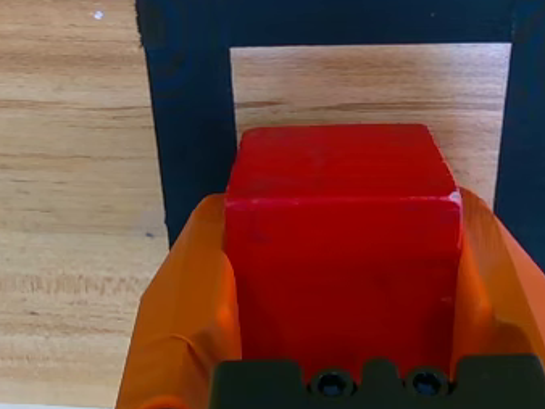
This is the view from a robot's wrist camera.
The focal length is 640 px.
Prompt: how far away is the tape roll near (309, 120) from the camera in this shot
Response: No tape roll in view, so I can't say.

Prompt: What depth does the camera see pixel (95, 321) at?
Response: roughly 18.2 centimetres

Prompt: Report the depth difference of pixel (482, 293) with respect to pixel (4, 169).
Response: roughly -6.4 centimetres

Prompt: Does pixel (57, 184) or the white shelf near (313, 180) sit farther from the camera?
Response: I can't spot any white shelf.

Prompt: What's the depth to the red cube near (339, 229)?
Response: roughly 10.7 centimetres

